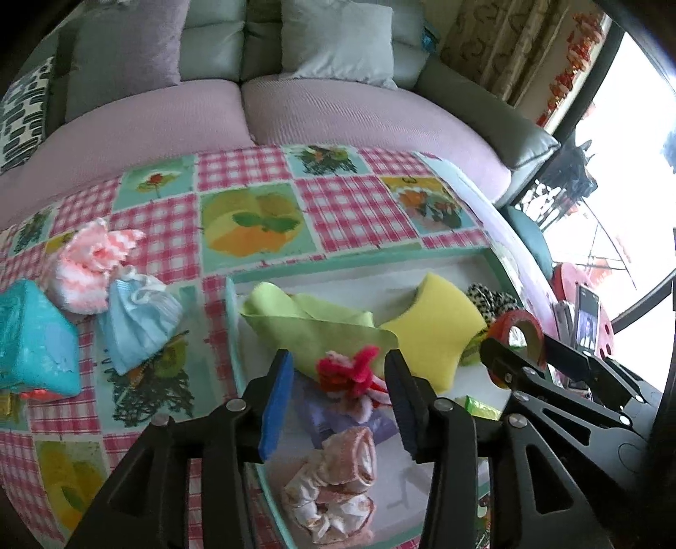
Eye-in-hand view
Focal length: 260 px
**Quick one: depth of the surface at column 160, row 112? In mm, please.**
361 millimetres

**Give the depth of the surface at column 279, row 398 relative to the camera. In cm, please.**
8.9 centimetres

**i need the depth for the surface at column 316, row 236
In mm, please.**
269 millimetres

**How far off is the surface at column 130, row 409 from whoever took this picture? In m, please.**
0.142 metres

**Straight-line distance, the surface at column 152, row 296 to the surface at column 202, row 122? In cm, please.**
38.7 centimetres

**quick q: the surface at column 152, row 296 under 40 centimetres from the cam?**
yes

